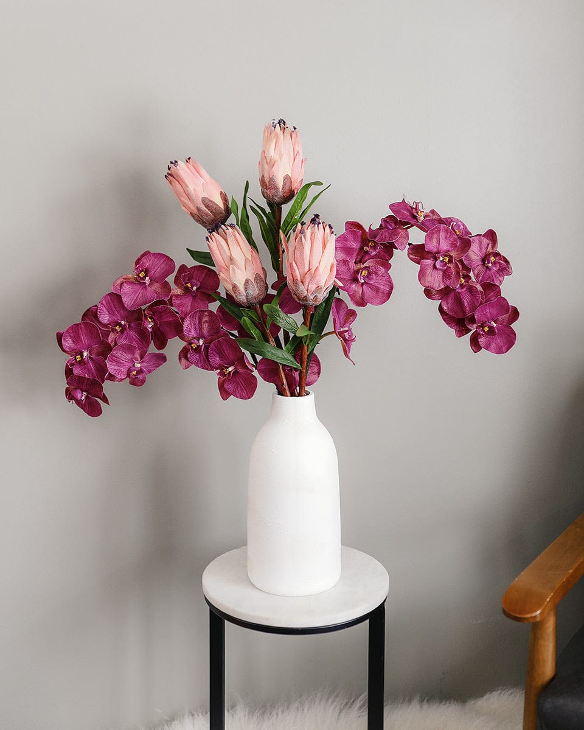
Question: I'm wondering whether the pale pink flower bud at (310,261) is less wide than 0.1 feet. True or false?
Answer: false

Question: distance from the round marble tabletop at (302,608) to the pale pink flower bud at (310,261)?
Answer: 1.8 feet

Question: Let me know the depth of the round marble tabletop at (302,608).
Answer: 5.6 feet

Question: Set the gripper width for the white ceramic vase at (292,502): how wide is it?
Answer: 0.5 feet

